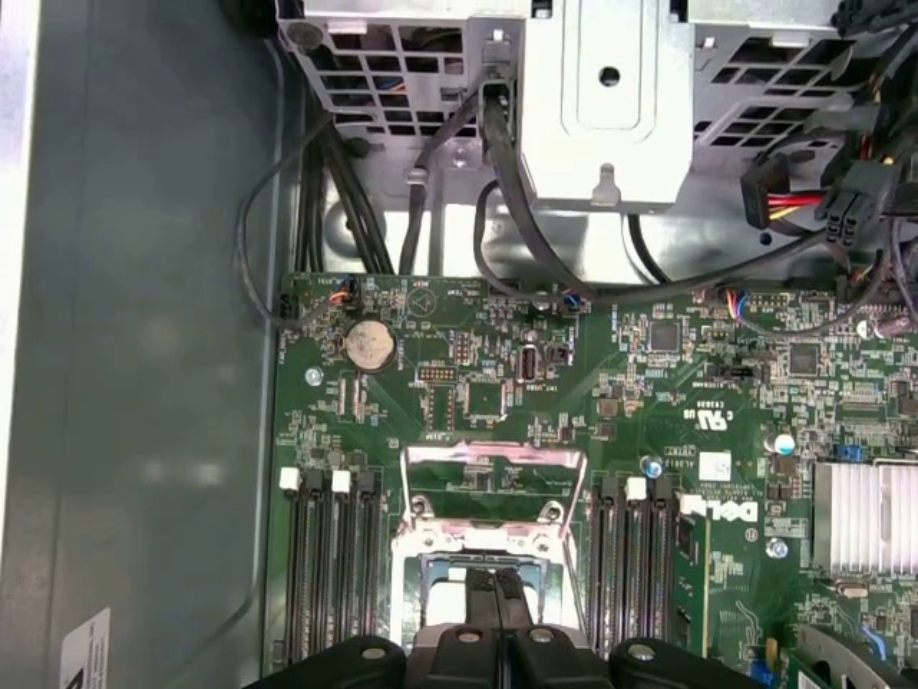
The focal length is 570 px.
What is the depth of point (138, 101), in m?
0.140
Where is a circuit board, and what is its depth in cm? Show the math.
Pixel: (425, 365)
Endpoints: (275, 470), (812, 488)
Size in pixels = sqrt((812 - 275)^2 + (488 - 470)^2) = 537 px
Actual size: about 21.9 cm
Depth = focal length * actual size / size in pixels = 570 * 21.9 / 537 = 23.2 cm
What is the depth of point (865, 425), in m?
0.233
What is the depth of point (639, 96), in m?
0.158
